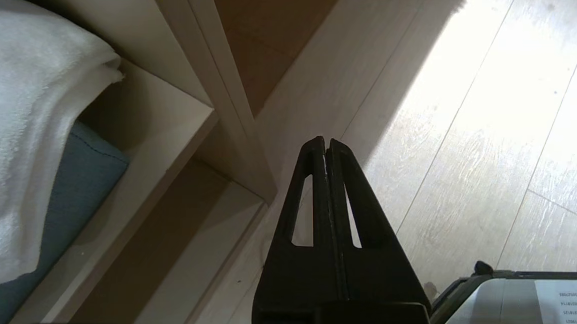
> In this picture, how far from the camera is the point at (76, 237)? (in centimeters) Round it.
25 cm.
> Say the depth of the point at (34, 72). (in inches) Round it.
About 8 in.
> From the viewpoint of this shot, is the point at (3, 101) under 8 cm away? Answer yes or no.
no
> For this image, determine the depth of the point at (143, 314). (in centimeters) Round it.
Its depth is about 57 cm.
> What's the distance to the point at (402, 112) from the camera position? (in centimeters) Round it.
About 72 cm from the camera.
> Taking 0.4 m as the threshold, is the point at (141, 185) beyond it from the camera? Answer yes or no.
no
